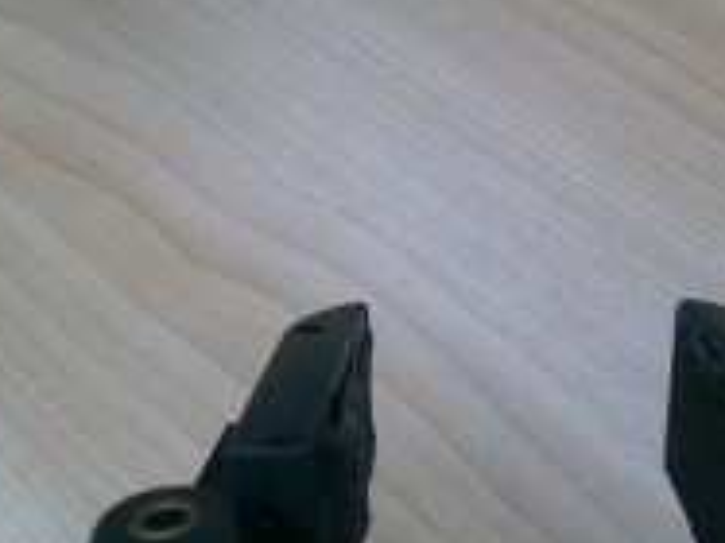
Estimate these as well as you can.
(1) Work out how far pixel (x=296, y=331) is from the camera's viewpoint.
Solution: 0.098 metres
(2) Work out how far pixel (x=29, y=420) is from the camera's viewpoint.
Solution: 0.185 metres
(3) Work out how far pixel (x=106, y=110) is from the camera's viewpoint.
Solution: 0.223 metres
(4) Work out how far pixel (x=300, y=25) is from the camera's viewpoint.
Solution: 0.230 metres
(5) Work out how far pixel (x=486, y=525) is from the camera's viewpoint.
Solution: 0.162 metres
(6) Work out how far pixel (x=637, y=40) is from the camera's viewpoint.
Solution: 0.216 metres
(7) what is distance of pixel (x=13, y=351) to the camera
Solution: 0.193 metres
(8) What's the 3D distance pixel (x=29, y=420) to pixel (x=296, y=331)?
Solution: 0.109 metres
